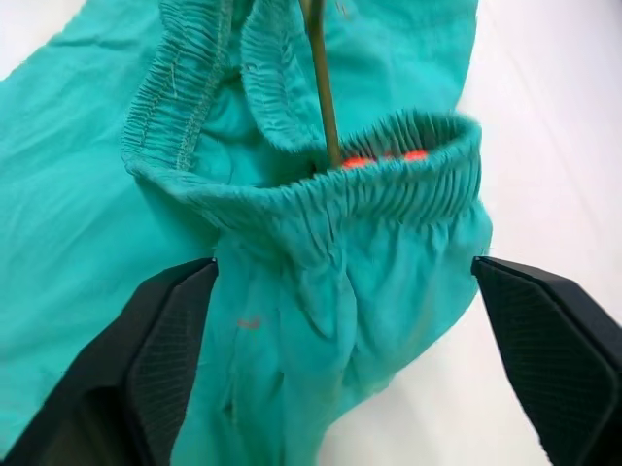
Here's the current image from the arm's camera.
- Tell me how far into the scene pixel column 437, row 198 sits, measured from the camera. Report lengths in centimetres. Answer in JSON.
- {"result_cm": 11.2}
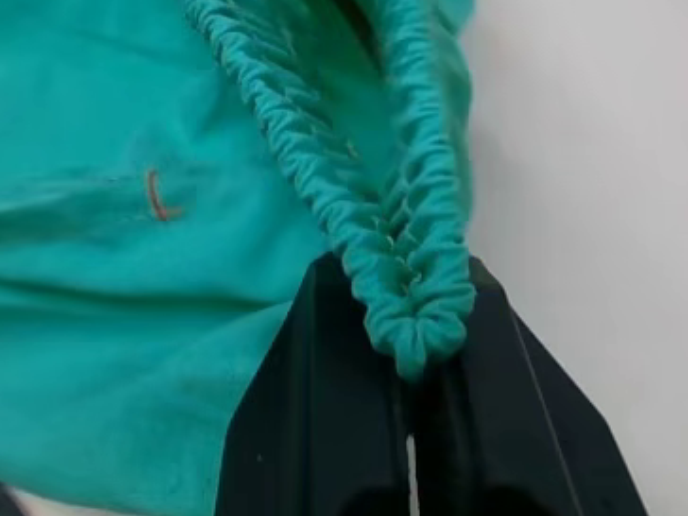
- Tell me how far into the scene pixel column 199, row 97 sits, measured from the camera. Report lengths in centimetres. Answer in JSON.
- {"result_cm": 13.2}
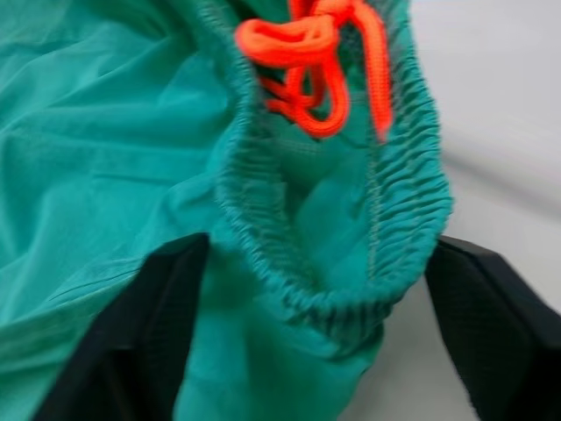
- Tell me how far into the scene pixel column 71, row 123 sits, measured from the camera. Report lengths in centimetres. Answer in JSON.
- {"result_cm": 14.1}
